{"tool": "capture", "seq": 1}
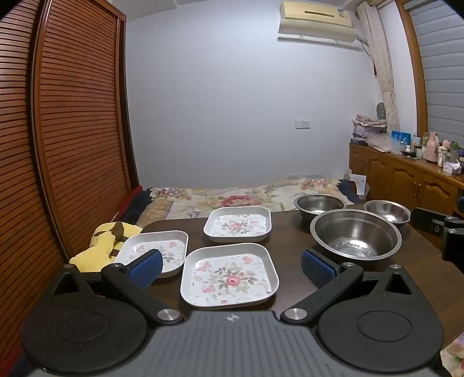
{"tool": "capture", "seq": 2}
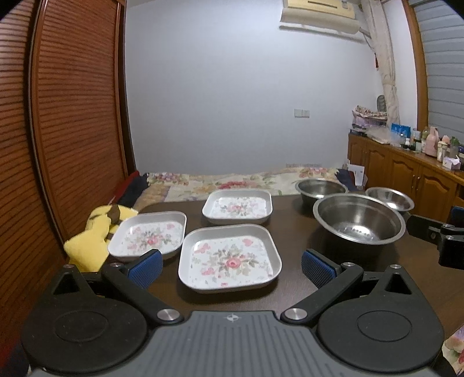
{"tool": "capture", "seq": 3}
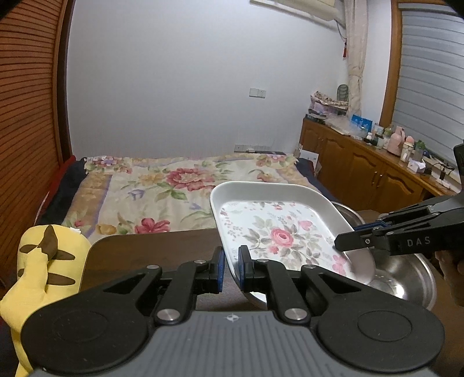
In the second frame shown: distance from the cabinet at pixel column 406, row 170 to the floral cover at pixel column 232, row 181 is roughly 1.39 m
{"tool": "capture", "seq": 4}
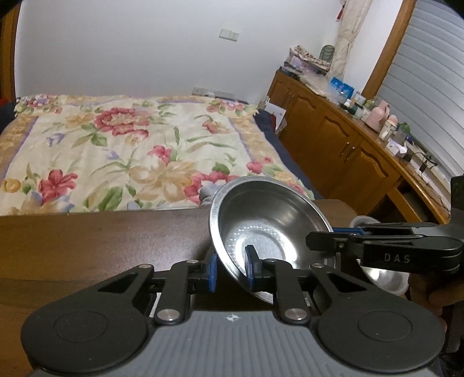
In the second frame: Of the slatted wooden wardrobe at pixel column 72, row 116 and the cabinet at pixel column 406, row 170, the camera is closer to the slatted wooden wardrobe.
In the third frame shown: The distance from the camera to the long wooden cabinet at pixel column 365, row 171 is 1.50 m.
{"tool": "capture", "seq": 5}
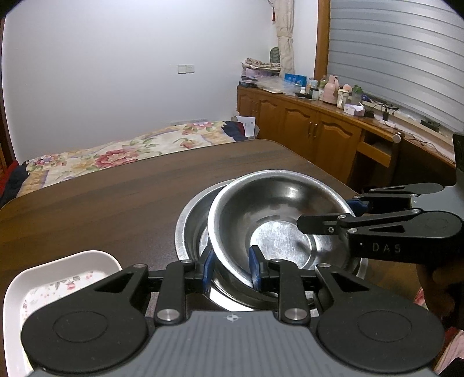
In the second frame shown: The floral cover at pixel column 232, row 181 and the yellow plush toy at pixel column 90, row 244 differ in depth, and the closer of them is the yellow plush toy.
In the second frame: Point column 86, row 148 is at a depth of 0.88 m.
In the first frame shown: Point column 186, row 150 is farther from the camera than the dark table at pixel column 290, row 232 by 1.85 m.
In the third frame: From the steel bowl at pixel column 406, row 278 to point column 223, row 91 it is 2.08 m.
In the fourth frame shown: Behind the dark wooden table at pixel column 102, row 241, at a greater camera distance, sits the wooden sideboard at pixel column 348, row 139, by 1.09 m.
